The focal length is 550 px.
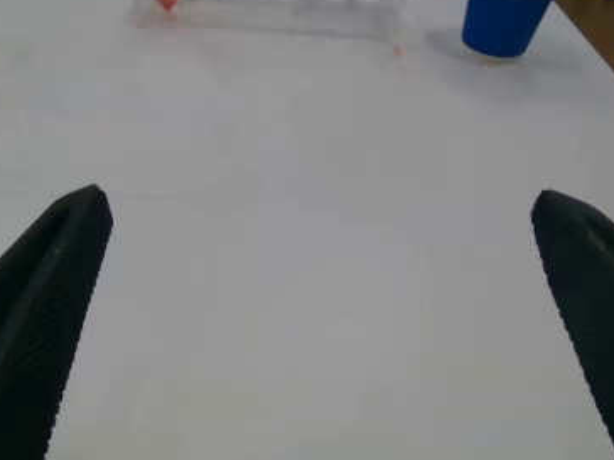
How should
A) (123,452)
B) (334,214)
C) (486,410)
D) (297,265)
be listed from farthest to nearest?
1. (334,214)
2. (297,265)
3. (486,410)
4. (123,452)

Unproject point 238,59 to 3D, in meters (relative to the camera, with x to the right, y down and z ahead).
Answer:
(-0.059, -0.146, 0.465)

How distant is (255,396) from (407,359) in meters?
0.076

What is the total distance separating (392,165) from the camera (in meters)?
0.375

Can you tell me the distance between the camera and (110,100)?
0.402 meters

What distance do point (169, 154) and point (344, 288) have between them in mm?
155

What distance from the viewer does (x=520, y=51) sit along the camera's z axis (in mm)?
497

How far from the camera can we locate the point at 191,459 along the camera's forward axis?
8.70 inches

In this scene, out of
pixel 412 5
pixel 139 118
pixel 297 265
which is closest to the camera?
pixel 297 265

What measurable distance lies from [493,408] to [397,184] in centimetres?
15.8

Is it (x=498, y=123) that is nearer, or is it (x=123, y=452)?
(x=123, y=452)

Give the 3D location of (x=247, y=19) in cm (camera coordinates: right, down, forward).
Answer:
(-5.6, -19.8, 51.1)

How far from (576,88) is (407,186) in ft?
0.726

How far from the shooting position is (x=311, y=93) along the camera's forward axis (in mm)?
434

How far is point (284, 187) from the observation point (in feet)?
1.142

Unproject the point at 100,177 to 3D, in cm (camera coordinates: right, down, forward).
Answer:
(-13.0, -3.3, 33.9)

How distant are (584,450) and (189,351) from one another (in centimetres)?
18.1

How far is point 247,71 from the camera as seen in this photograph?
450mm

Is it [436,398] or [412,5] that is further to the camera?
[412,5]

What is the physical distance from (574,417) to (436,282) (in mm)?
91

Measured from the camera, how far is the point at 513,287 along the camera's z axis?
306 millimetres

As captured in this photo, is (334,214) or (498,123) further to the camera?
(498,123)

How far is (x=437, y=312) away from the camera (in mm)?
288
